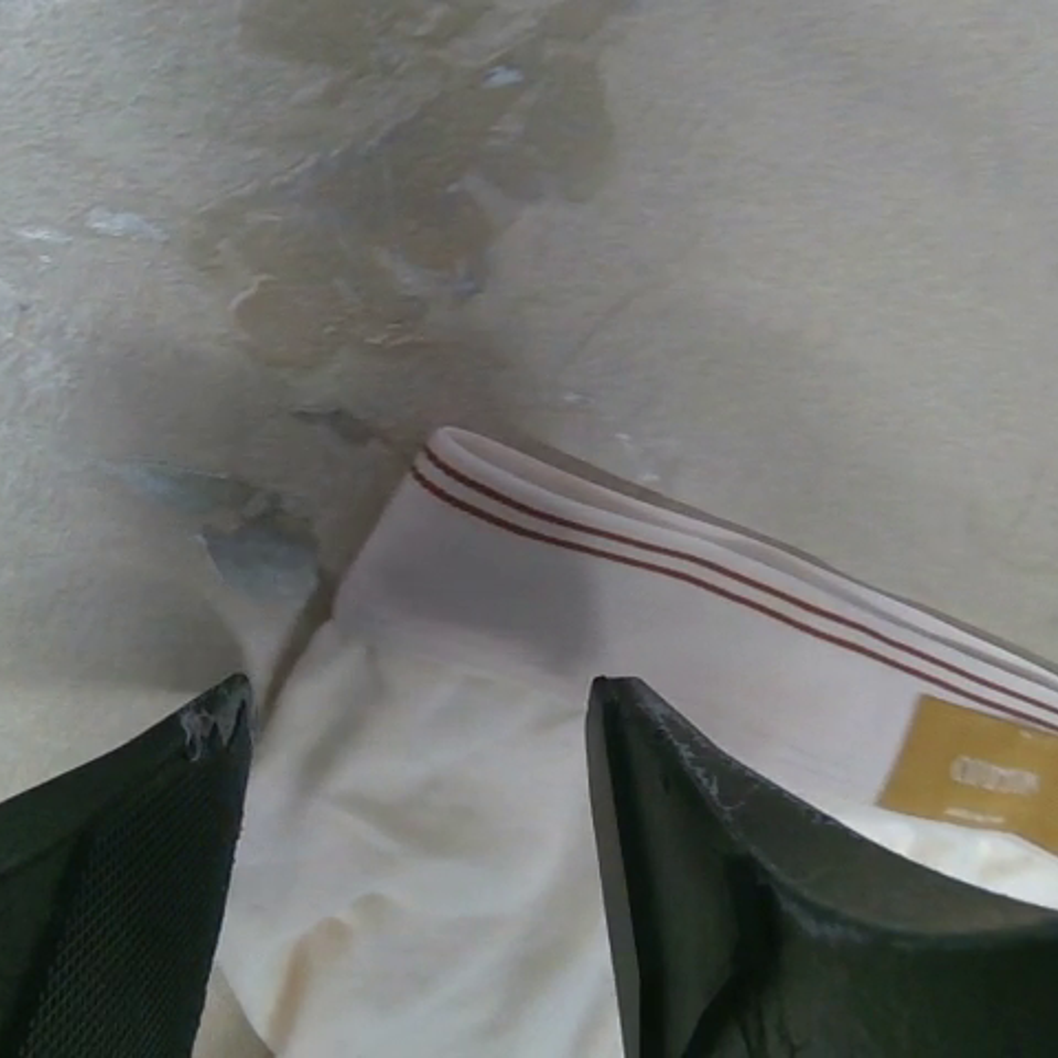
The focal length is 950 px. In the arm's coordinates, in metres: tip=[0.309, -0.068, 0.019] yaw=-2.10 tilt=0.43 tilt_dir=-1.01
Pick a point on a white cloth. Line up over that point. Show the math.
White cloth: pixel (415, 926)
Spot straight below the gripper: (430, 661)
Gap right in the picture ≈ -0.003 m
Gap up in the picture ≈ -0.062 m
Picture right, in the arm's axes = (cos(yaw), sin(yaw)) = (cos(-2.10), sin(-2.10)) = (-0.505, -0.863)
Picture up, in the arm's axes = (-sin(yaw), cos(yaw)) = (0.863, -0.505)
Move = gap right × picture right + gap up × picture up = -0.003 × (-0.505, -0.863) + (-0.062) × (0.863, -0.505) = (-0.052, 0.034) m
Goal = tip + move = (0.309, -0.068) + (-0.052, 0.034) = (0.257, -0.034) m
Distance to move = √((-0.052)² + 0.034²) = 0.062 m
Already lined up (within 0.02 m)? 0.062 ≥ 0.02, so no
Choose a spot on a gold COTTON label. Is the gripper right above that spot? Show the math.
Gold COTTON label: pixel (986, 772)
Spot straight below the gripper: (430, 661)
Gap right in the picture ≈ 0.115 m
Gap up in the picture ≈ -0.040 m
Picture right, in the arm's axes = (cos(yaw), sin(yaw)) = (cos(-2.10), sin(-2.10)) = (-0.505, -0.863)
Picture up, in the arm's axes = (-sin(yaw), cos(yaw)) = (0.863, -0.505)
Move = gap right × picture right + gap up × picture up = 0.115 × (-0.505, -0.863) + (-0.040) × (0.863, -0.505) = (-0.093, -0.079) m
Goal = tip + move = (0.309, -0.068) + (-0.093, -0.079) = (0.216, -0.147) m
Distance to move = √((-0.093)² + (-0.079)²) = 0.122 m
Lined up (within 0.02 m)? 0.122 ≥ 0.02, so no
